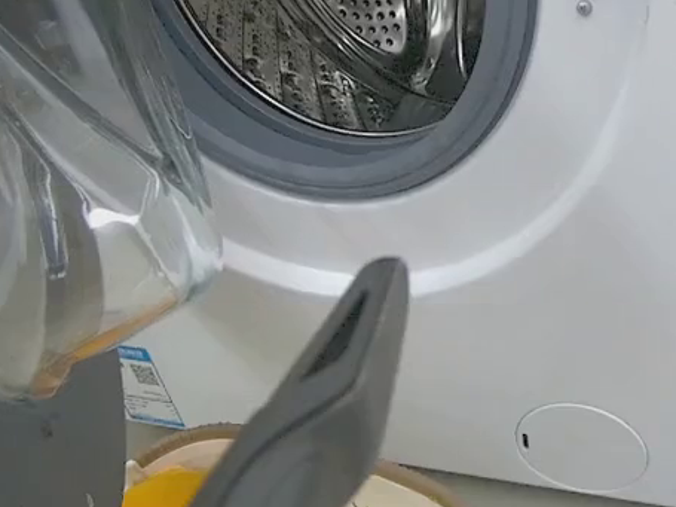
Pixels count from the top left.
Point (495, 289) is how far from the camera? -> 53.6 centimetres
Of point (343, 177) and point (288, 3), which lies nearer to the camera? -> point (343, 177)
What's the front-to-back distance from point (308, 439) to point (248, 275), relative to the camera? -> 55.9 centimetres
how far away is point (452, 452) from the camera in this shot -> 66.5 centimetres
For this image, is point (516, 363) less than 30 centimetres away from the camera? Write 1 for yes and 0 for no. -> 0
